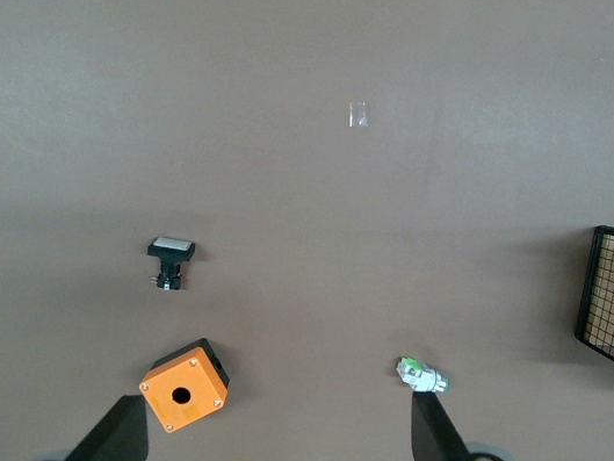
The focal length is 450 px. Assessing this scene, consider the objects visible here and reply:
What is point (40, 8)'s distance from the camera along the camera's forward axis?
521 mm

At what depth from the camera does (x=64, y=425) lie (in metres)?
0.596

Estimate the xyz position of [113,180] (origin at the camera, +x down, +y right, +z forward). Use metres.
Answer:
(-0.061, -0.238, 0.553)

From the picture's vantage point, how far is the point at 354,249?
579 mm

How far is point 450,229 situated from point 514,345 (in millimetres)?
188

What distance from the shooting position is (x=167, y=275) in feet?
1.823

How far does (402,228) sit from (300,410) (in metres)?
0.282

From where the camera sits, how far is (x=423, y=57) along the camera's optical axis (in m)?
0.547

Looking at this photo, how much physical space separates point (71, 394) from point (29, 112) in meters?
0.363

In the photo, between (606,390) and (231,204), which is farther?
(606,390)

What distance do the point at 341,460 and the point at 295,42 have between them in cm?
55.5

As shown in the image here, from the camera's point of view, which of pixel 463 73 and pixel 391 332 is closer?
pixel 463 73

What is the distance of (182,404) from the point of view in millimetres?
531

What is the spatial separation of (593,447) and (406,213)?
17.44 inches

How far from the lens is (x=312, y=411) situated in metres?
0.609

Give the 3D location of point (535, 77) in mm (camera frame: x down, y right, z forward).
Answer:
(-191, 285, 556)

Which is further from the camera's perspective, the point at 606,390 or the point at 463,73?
the point at 606,390

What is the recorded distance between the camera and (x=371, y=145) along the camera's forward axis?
560mm

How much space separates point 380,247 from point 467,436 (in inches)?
11.81

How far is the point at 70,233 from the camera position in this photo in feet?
1.839

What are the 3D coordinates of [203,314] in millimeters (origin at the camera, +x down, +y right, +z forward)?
(108, -134, 583)
